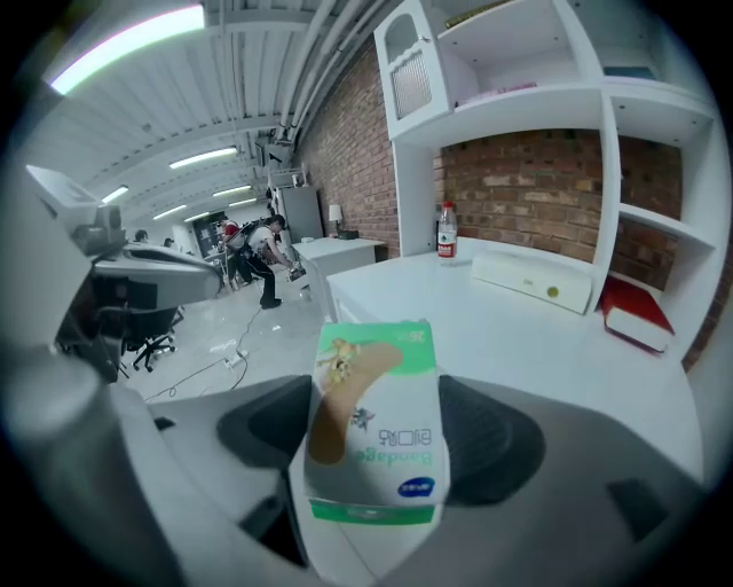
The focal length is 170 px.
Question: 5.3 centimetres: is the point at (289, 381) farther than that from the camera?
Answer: yes

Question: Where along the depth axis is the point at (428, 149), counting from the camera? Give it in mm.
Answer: 665 millimetres.

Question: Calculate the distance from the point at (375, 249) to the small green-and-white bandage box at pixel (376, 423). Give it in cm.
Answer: Estimated: 154.2 centimetres.

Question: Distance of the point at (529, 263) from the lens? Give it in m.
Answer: I'd estimate 0.381 metres.

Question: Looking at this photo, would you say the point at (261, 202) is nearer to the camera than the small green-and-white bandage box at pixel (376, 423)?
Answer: no

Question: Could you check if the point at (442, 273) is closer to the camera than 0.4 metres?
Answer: no

